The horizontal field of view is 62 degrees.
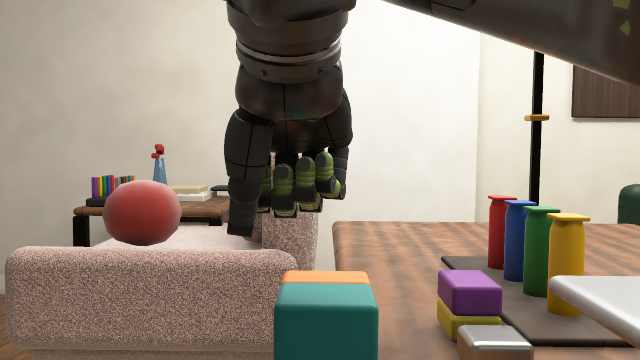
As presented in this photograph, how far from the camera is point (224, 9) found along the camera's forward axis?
3.220 metres

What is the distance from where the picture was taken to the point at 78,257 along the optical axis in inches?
63.06

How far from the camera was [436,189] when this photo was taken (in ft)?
10.556

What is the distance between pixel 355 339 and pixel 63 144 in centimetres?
335.4

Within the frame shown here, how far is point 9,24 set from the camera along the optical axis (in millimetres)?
3236

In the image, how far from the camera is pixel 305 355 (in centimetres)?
35.1

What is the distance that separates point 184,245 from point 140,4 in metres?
1.878

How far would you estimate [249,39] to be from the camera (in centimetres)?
27.7

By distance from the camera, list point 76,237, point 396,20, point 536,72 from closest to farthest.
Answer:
point 536,72 < point 76,237 < point 396,20

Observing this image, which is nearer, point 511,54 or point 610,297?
point 610,297

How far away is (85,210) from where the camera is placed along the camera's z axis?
2489 mm

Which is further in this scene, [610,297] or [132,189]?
[132,189]

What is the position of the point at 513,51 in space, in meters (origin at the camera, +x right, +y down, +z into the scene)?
(1.170, -0.777, 3.221)

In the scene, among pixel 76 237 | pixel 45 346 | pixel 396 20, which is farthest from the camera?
pixel 396 20

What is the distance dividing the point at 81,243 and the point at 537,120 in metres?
2.099

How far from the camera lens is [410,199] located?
3223mm

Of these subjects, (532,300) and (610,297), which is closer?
(610,297)

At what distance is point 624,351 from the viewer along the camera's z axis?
0.416 metres

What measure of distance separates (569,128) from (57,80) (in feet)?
10.296

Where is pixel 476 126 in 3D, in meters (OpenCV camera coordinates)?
(0.938, -0.321, 3.193)

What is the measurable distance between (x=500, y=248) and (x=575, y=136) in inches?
115.78

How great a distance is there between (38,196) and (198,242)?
177.8cm

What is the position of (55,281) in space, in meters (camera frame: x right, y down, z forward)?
(-0.791, 0.303, 1.593)
